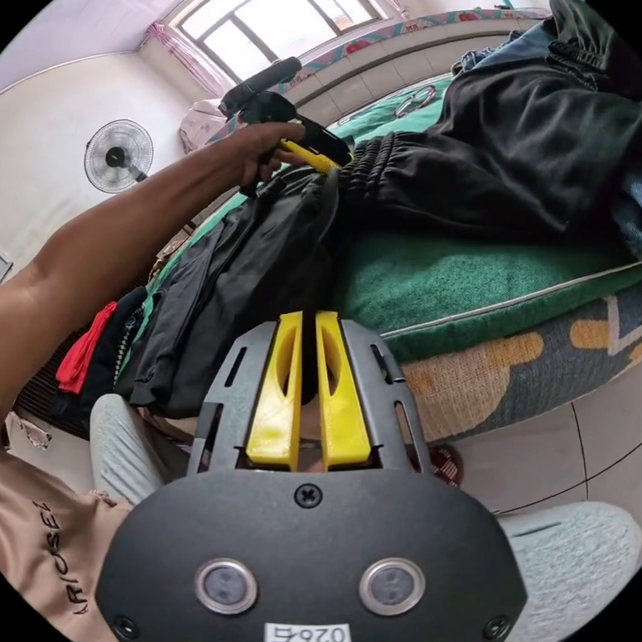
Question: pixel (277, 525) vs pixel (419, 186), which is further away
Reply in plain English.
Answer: When pixel (277, 525) and pixel (419, 186) are compared by camera distance, the farther is pixel (419, 186).

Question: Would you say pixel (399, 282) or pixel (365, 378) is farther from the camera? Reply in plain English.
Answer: Comparing pixel (365, 378) and pixel (399, 282), the more distant object is pixel (399, 282).

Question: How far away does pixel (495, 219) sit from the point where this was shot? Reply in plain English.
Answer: In camera coordinates, pixel (495, 219) has a depth of 14.5 centimeters.

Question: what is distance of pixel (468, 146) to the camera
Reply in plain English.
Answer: Pixel (468, 146) sits 19.4 centimeters from the camera.

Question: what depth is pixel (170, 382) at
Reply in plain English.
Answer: The z-distance from the camera to pixel (170, 382) is 31.3 centimeters.

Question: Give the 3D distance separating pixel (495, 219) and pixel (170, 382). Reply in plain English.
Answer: The actual distance between pixel (495, 219) and pixel (170, 382) is close to 44.8 centimeters.

